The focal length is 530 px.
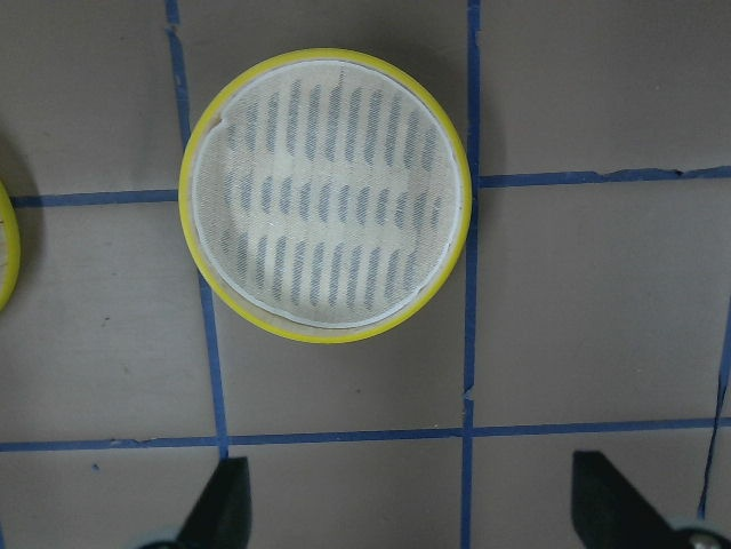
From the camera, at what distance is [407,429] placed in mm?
513

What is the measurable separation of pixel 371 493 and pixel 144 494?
0.229 metres

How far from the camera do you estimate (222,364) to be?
0.497m

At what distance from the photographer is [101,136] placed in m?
0.444

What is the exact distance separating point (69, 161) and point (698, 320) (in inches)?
22.53

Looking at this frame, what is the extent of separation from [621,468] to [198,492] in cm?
42.2

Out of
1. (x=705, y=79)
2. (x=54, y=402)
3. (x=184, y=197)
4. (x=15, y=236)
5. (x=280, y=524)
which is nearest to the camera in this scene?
(x=184, y=197)

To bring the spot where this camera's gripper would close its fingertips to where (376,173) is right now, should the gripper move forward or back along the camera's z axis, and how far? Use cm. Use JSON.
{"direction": "forward", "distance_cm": 26.8}

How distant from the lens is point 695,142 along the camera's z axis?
0.443 m

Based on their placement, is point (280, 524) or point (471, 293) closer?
point (471, 293)

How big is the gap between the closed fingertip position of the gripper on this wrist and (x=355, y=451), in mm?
378

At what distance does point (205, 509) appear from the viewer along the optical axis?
118 mm

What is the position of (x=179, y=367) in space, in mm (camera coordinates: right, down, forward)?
(-176, 87, 498)

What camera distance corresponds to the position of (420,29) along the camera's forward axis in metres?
0.423

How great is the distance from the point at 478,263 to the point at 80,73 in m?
0.368

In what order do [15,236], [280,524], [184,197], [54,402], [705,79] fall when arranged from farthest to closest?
[280,524], [54,402], [15,236], [705,79], [184,197]

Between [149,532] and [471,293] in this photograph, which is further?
[149,532]

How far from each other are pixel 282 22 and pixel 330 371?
11.91 inches

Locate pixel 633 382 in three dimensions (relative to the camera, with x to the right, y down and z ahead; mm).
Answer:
(249, 101, 498)

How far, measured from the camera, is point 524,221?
461 mm

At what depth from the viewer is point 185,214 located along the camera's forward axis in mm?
407

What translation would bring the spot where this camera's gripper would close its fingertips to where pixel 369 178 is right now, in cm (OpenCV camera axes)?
(-1.0, -13.5, 26.9)

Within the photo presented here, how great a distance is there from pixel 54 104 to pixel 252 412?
0.319 metres

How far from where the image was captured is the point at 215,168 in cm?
42.3

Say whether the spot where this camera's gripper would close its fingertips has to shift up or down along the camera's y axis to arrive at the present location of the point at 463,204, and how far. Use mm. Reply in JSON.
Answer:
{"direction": "up", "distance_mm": 111}

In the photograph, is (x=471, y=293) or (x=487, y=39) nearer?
(x=487, y=39)

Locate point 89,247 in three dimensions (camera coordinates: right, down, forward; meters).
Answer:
(-0.246, -0.024, 0.469)
